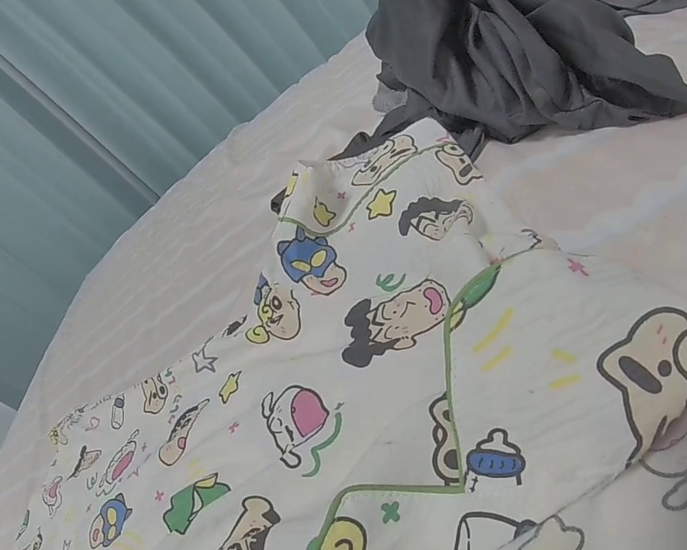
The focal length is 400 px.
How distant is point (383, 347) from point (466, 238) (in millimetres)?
62

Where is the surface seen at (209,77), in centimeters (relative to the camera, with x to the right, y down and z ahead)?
(-42.1, -67.1, 128.8)

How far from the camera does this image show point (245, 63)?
1288mm

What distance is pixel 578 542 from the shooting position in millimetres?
93

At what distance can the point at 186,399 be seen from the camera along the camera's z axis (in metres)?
0.281

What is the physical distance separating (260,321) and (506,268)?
6.90 inches

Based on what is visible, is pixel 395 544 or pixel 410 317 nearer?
pixel 395 544

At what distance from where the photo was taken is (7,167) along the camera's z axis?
1.253 metres

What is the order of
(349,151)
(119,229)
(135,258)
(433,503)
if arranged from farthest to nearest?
(119,229)
(135,258)
(349,151)
(433,503)

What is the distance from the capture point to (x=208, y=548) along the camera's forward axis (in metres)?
0.160

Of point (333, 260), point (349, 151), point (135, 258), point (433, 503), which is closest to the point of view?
point (433, 503)

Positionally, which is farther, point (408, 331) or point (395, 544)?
point (408, 331)

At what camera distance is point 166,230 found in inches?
31.25

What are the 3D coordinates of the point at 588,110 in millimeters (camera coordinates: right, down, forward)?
(150, -109, 233)

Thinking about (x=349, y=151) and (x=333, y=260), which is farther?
(x=349, y=151)

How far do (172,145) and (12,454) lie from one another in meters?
1.132

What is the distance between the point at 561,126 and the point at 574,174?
0.062 meters

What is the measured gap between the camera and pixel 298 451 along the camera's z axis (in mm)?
173

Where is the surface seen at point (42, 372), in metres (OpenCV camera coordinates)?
(-0.742, 0.199, 0.812)

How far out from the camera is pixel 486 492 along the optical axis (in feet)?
0.370

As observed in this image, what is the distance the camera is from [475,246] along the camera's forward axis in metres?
0.163

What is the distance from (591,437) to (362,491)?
0.077m

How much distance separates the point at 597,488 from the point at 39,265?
6.394 feet
